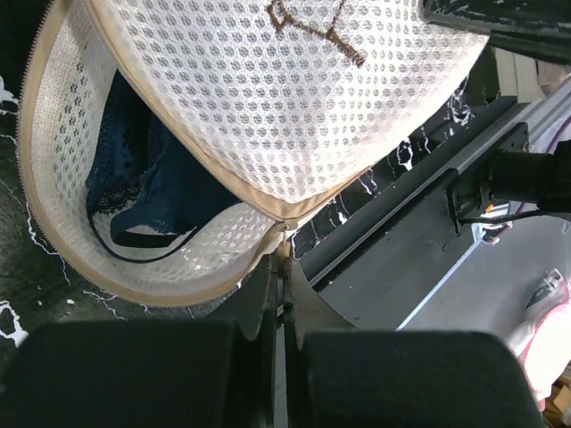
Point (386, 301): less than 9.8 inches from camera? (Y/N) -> N.
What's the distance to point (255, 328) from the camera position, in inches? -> 2.8
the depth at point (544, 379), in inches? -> 23.7
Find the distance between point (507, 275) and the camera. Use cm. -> 56.5
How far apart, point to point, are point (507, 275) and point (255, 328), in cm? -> 62.0
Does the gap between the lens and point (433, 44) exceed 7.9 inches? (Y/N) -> N.
